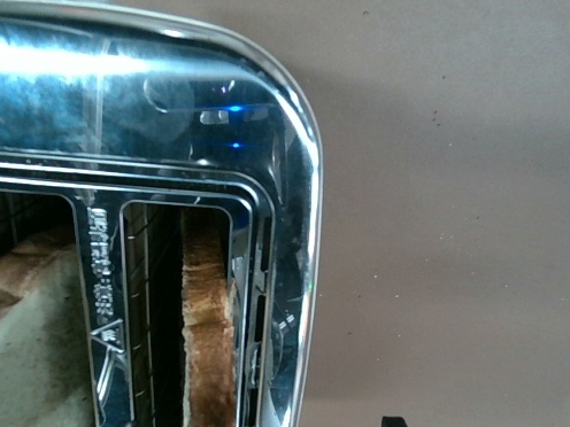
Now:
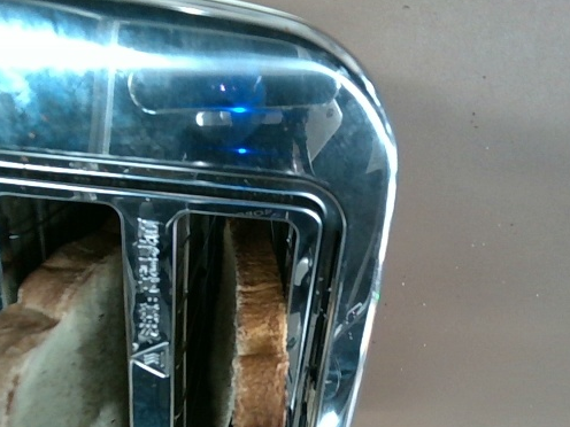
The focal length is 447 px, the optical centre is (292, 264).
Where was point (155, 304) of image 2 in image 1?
[108, 285]
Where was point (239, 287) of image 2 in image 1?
[185, 267]
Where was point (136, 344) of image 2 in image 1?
[93, 322]
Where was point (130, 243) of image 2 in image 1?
[82, 230]
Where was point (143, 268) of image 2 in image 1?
[95, 252]
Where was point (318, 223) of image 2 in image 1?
[248, 209]
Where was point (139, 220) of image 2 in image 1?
[89, 209]
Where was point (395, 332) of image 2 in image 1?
[370, 323]
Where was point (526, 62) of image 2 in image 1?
[484, 62]
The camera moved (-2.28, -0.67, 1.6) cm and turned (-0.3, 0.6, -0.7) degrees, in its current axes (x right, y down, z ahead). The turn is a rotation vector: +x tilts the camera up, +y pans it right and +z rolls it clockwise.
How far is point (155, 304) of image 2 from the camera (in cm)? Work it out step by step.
Same point in image 1: (108, 285)
Lens distortion: small
Corrected for the turn = (108, 285) rotated by (0.3, -0.6, 0.7) degrees = (102, 280)
Disparity in x = 102 - 155 = -53 px
Pixels from centre = 102 - 292 = -190 px
Depth = (focal length * move right - pixels from centre * move ahead) / disparity = (447 * (-2.28) - (-190) * 1.6) / (-53) = (-1019.16 - (-304)) / (-53) = -715.16 / (-53) = 13.5 cm
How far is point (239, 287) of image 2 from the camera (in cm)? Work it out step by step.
Same point in image 1: (185, 267)
Lens distortion: small
Corrected for the turn = (185, 267) rotated by (0.3, -0.6, 0.7) degrees = (180, 263)
Disparity in x = 180 - 239 = -59 px
Pixels from centre = 180 - 292 = -112 px
Depth = (focal length * move right - pixels from centre * move ahead) / disparity = (447 * (-2.28) - (-112) * 1.6) / (-59) = (-1019.16 - (-179.2)) / (-59) = -839.96 / (-59) = 14.2 cm
